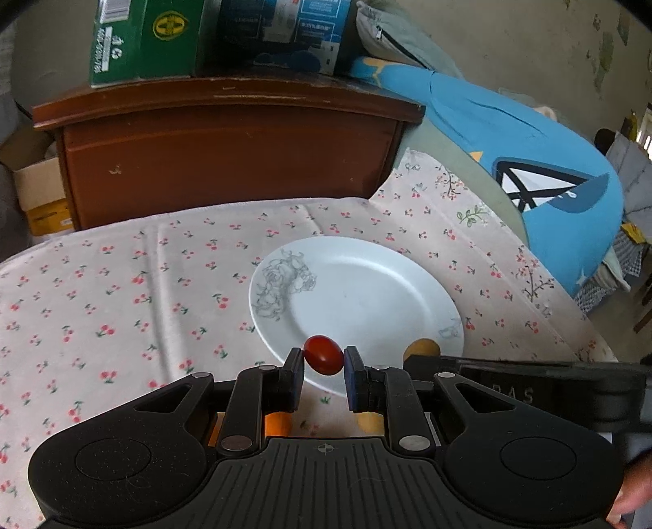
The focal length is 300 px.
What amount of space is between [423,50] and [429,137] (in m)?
0.180

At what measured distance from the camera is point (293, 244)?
0.321m

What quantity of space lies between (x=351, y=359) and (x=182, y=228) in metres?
0.279

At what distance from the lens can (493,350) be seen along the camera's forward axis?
0.284 metres

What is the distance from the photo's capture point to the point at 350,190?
1.459 ft

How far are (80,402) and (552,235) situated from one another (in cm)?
45.3

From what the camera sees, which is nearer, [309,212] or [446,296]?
[446,296]

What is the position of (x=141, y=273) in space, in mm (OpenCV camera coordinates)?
(-184, -7, 262)

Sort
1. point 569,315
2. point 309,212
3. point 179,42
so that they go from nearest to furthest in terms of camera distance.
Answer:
point 179,42, point 569,315, point 309,212

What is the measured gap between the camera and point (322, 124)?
0.345 metres

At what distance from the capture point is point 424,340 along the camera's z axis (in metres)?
0.206

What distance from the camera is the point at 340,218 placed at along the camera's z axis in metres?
0.403

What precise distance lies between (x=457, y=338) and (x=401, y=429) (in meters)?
0.230

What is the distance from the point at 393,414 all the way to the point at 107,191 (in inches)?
14.39

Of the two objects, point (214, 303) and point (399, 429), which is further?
point (214, 303)

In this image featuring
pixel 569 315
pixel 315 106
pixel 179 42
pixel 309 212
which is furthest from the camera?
pixel 309 212

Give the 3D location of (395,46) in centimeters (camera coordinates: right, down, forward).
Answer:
(11.1, -38.2, 37.5)

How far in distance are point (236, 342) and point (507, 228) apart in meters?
0.305

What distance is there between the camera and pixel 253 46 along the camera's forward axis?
41.8 cm

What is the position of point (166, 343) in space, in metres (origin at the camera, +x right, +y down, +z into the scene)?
(-0.130, 0.050, 0.218)

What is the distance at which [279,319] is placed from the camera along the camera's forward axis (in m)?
0.250

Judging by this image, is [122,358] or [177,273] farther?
[177,273]

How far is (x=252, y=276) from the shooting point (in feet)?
0.890
